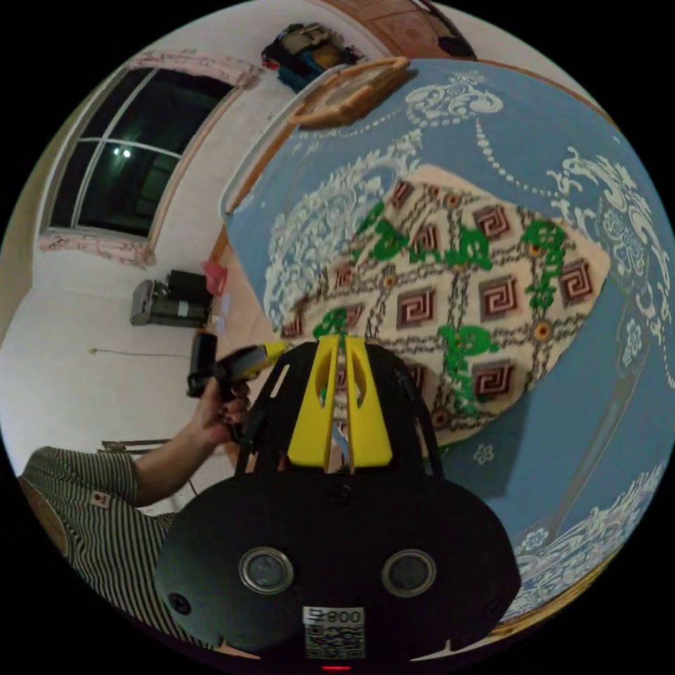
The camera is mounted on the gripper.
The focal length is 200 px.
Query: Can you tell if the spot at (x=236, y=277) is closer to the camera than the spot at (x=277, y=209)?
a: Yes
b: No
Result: b
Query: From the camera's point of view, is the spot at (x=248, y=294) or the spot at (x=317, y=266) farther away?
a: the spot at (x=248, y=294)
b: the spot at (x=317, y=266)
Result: a
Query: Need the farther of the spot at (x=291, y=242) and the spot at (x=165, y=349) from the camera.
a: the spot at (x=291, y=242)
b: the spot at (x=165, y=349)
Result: b
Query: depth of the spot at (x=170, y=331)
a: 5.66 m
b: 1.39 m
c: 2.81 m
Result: c
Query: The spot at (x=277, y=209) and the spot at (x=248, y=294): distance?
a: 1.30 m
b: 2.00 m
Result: b
